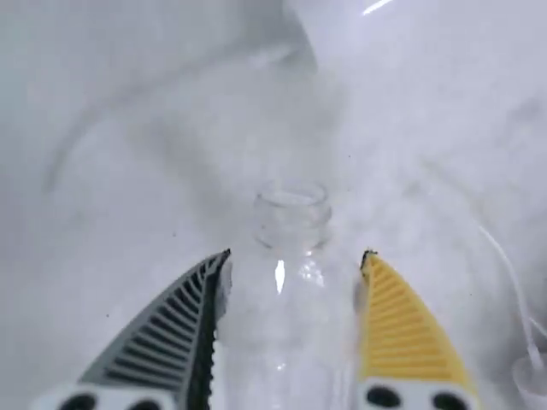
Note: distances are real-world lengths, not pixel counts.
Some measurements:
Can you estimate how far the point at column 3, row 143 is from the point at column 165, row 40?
6.9 cm
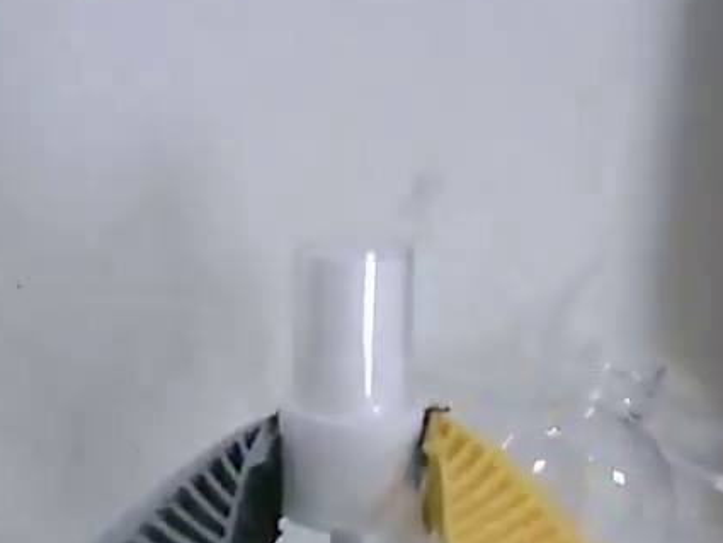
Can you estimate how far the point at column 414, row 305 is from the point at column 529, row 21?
8.9 cm
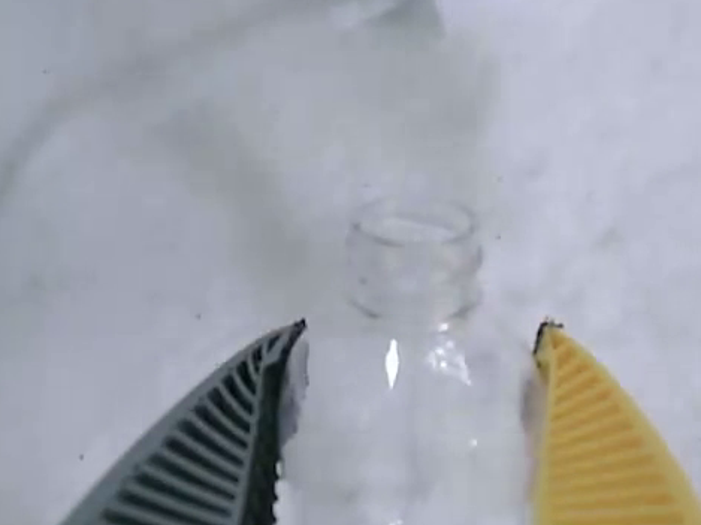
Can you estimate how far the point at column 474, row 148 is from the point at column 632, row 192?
3.8 cm
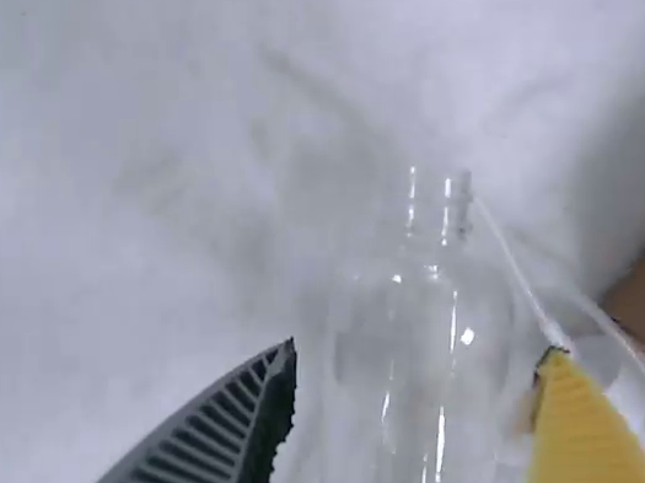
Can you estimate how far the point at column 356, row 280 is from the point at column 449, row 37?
6.5 cm
